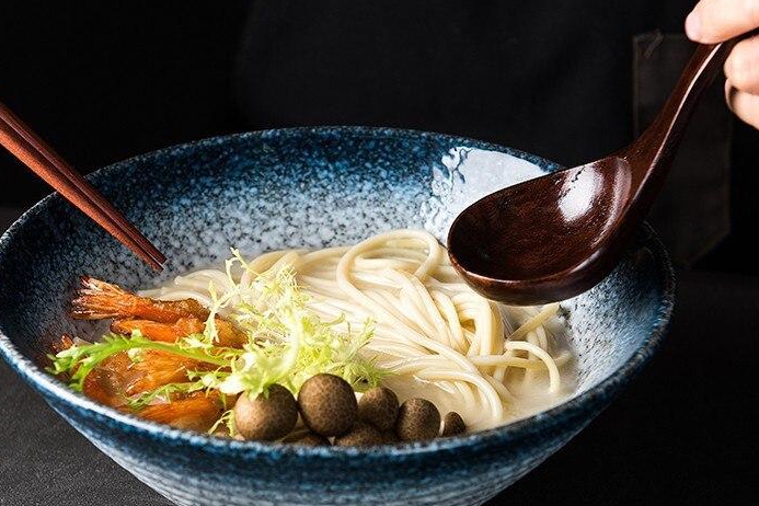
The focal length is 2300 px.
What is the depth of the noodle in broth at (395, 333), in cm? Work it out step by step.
Endpoints: (145, 293), (572, 363)
Real size ≈ 13.8 cm
Size in the image = √((572 − 145)² + (363 − 293)²) = 433 px
Depth = focal length × real size ÷ size in the image = 2300 × 13.8 ÷ 433 = 73.3 cm
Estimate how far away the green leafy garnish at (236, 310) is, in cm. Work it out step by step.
Endpoints: (50, 358), (371, 326)
Real size ≈ 9.2 cm
Size in the image = √((371 − 50)² + (358 − 326)²) = 323 px
Depth = focal length × real size ÷ size in the image = 2300 × 9.2 ÷ 323 = 65.5 cm
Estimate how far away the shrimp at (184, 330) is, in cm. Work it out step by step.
Endpoints: (110, 324), (244, 335)
Real size ≈ 4.1 cm
Size in the image = √((244 − 110)² + (335 − 324)²) = 134 px
Depth = focal length × real size ÷ size in the image = 2300 × 4.1 ÷ 134 = 70.4 cm
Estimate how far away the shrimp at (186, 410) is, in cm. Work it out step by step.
Endpoints: (141, 409), (221, 416)
Real size ≈ 2.3 cm
Size in the image = √((221 − 141)² + (416 − 409)²) = 80 px
Depth = focal length × real size ÷ size in the image = 2300 × 2.3 ÷ 80 = 66.1 cm
